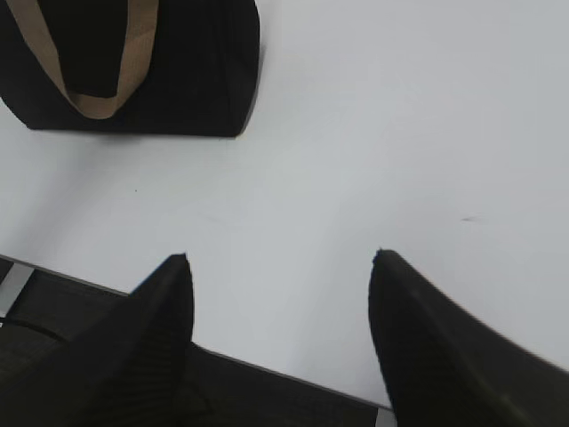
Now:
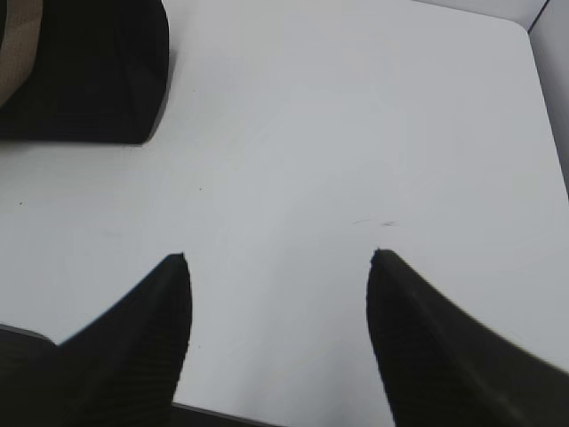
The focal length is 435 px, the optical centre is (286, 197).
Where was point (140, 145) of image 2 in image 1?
[234, 138]
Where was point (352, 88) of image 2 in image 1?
[434, 80]
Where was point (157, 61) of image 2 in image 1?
[249, 61]
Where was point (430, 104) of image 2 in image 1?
[516, 97]
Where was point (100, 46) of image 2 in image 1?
[204, 54]
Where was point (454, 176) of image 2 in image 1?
[537, 173]
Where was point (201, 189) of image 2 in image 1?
[287, 180]
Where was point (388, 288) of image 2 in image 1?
on the gripper
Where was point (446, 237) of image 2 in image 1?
[524, 235]
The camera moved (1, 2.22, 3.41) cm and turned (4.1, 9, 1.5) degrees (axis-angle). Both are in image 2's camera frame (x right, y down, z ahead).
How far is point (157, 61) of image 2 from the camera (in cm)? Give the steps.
Same point in image 1: (249, 61)
Lens distortion: small
Corrected for the turn = (249, 61) rotated by (-4.1, -9, -1.5) degrees = (177, 93)
Parallax in y = 93 - 61 = 32 px
Pixels from centre = 93 - 197 = -104 px
Depth = (focal length * move down - pixels from centre * move ahead) / parallax = (435 * 2.22 - (-104) * 3.41) / 32 = (965.7 - (-354.64)) / 32 = 1320.34 / 32 = 41.3 cm
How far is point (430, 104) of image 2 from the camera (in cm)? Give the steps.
Same point in image 1: (516, 97)
Lens distortion: small
Corrected for the turn = (516, 97) rotated by (-4.1, -9, -1.5) degrees = (430, 130)
Parallax in y = 130 - 104 = 26 px
Pixels from centre = 130 - 197 = -67 px
Depth = (focal length * move down - pixels from centre * move ahead) / parallax = (435 * 2.22 - (-67) * 3.41) / 26 = (965.7 - (-228.47)) / 26 = 1194.17 / 26 = 45.9 cm
